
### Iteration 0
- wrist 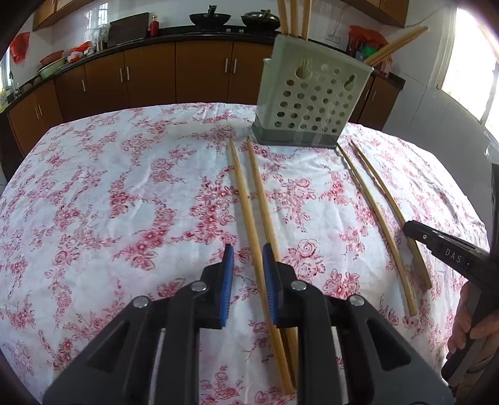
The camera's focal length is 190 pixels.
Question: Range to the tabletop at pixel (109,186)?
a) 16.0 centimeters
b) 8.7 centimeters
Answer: a

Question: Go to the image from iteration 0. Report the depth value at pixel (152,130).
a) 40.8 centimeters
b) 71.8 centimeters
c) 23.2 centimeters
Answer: c

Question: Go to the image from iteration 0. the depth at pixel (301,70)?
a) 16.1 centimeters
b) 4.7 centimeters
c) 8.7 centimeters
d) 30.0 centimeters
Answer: a


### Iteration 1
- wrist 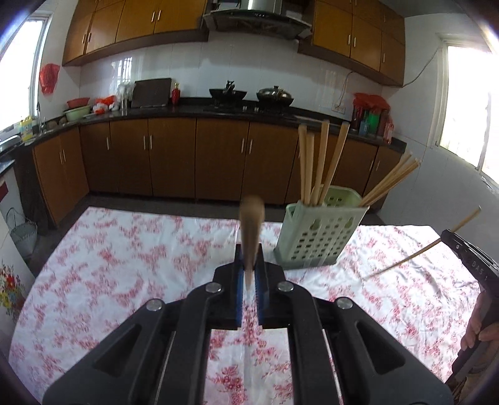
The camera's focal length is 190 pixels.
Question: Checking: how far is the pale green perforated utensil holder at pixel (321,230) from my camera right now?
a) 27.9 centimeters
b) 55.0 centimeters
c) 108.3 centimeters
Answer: a

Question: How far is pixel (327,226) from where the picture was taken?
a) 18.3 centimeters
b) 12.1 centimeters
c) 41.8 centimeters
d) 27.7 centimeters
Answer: d

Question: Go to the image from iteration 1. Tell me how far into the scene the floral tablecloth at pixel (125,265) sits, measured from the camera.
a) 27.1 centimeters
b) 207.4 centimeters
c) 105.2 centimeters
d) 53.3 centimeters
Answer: a


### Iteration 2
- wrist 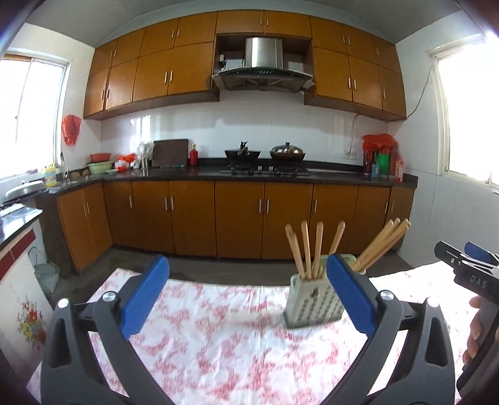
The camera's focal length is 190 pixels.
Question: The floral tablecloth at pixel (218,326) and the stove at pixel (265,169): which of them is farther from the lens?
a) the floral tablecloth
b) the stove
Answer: b

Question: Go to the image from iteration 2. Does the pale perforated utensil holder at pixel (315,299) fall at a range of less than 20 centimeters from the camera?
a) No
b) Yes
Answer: a

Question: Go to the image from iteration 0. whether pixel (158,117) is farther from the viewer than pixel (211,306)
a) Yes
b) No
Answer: a

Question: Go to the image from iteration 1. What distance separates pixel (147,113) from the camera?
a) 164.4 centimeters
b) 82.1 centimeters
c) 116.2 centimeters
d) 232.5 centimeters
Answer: c

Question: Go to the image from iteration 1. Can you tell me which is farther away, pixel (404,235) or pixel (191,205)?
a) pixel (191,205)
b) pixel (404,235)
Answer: a

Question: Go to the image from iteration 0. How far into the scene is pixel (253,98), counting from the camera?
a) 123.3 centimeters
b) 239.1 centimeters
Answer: a

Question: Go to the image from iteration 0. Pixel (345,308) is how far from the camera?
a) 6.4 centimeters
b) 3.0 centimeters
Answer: a

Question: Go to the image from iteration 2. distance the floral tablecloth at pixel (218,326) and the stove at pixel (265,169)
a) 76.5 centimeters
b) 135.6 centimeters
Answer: b

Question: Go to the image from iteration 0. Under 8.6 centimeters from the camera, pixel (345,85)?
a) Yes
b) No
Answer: b

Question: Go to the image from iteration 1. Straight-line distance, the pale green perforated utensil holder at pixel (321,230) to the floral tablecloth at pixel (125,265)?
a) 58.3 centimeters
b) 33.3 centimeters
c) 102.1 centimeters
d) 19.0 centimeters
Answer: b

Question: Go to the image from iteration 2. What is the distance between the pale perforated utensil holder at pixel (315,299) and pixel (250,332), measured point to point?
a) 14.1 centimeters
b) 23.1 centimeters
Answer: a

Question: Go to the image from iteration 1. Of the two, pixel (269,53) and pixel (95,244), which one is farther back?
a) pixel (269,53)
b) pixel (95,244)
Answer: a

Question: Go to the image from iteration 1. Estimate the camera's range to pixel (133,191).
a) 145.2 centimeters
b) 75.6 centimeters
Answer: a

